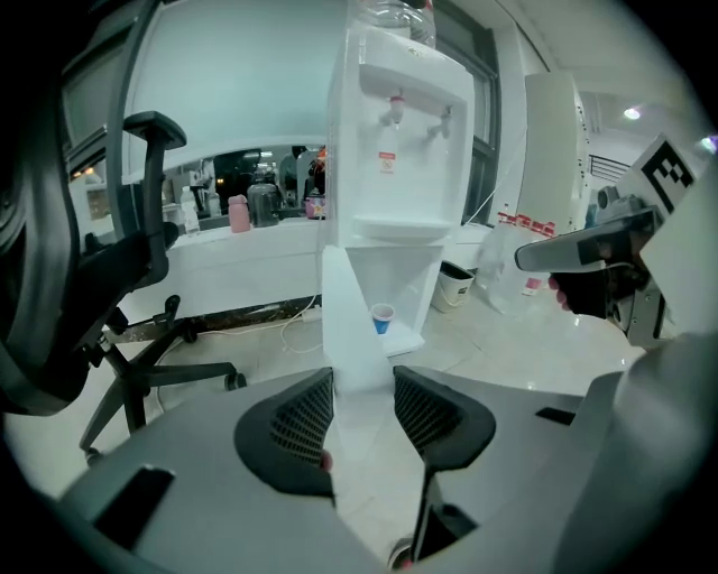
Operator: Give me the range from the camera to the small cup @ <381, 318>. No need to be exact.
Robot: From the lens, the small cup @ <381, 318> is about 51 centimeters away.
Operator: Measure the straight-line distance from the surface at <307, 267> to the small cup @ <381, 318>. No need to be exact.
Robot: The vector from the surface at <307, 267> to the small cup @ <381, 318> has a length of 34 centimeters.
Operator: What's the range from the camera to the surface at <466, 277>? No need to be exact.
Robot: Measured from the camera, the surface at <466, 277> is 76 centimeters away.
